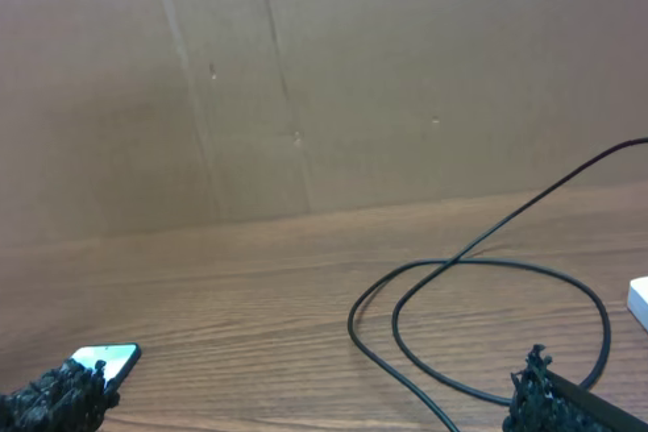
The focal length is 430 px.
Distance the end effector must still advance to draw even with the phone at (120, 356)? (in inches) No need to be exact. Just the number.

10

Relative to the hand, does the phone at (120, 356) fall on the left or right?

left

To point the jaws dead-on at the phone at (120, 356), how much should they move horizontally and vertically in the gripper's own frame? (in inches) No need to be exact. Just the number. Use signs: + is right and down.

[-7, 9]

